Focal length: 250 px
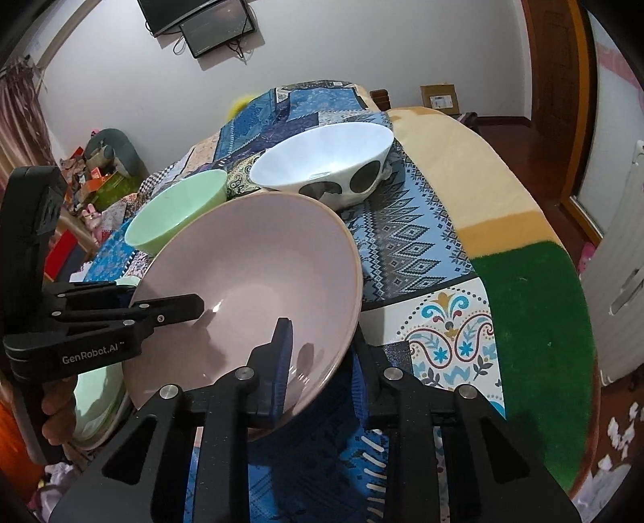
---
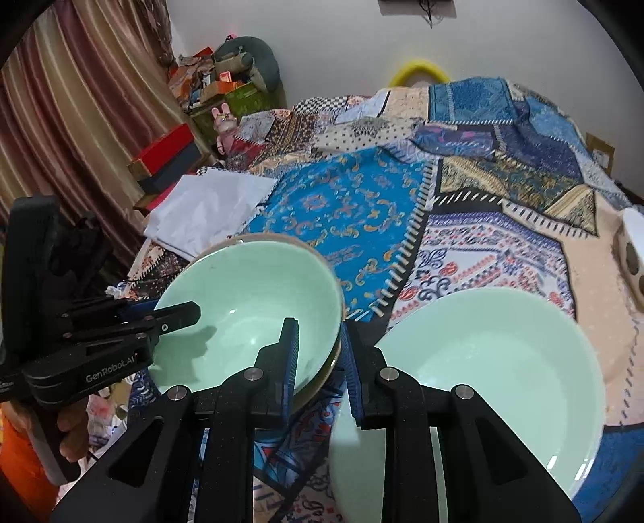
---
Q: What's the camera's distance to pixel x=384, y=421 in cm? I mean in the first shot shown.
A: roughly 6.4 cm
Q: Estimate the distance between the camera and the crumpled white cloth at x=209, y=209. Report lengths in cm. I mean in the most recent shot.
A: roughly 63.0 cm
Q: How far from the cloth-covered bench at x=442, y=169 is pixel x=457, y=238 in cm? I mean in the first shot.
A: roughly 7.9 cm
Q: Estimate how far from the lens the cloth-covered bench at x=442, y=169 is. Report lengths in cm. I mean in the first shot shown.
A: roughly 18.3 cm
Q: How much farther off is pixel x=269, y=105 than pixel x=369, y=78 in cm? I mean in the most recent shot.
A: roughly 23.9 cm
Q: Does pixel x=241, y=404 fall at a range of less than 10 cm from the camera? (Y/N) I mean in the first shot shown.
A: Y
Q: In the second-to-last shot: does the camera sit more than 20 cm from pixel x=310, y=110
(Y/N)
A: Y
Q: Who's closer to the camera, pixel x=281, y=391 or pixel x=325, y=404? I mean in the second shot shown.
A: pixel x=281, y=391
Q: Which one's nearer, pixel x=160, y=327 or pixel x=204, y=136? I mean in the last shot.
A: pixel x=160, y=327
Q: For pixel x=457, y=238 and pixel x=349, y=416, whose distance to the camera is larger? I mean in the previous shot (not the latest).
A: pixel x=457, y=238
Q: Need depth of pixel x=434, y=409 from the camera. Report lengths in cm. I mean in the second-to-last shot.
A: roughly 6.2 cm
